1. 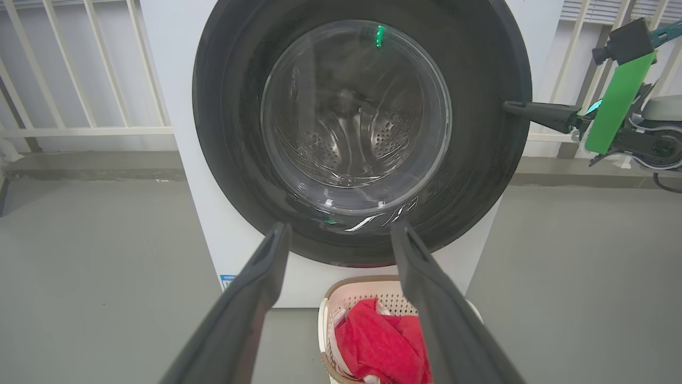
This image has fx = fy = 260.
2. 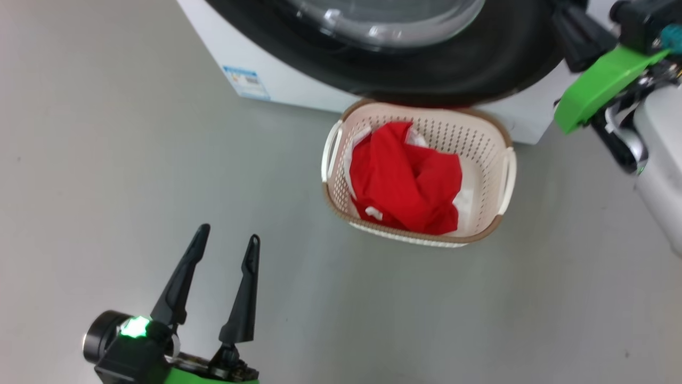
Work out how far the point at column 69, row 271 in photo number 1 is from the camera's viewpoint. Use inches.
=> 26.7 in
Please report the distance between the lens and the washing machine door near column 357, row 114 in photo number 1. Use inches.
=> 18.0 in
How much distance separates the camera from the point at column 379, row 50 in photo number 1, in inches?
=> 15.4 in
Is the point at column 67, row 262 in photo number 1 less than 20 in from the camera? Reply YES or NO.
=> NO
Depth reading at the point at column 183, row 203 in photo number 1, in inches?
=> 39.3 in
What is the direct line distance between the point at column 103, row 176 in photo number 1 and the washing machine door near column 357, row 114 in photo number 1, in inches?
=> 49.0 in
